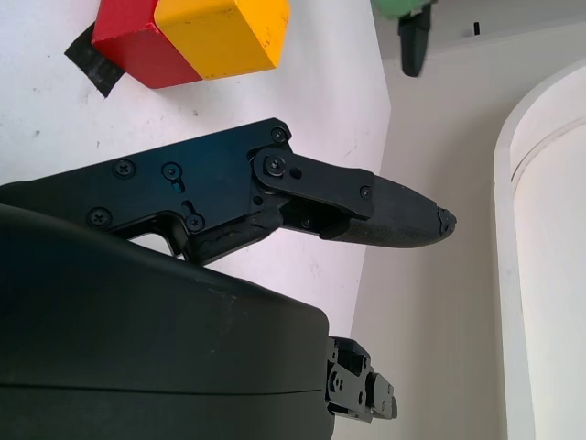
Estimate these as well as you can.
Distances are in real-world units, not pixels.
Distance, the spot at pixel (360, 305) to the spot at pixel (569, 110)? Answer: 507 millimeters.
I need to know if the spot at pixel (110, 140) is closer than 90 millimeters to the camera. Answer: No.
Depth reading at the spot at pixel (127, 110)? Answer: 222 millimeters.
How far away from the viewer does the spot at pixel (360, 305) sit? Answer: 625 millimeters.
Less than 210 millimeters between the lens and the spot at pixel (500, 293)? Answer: No.
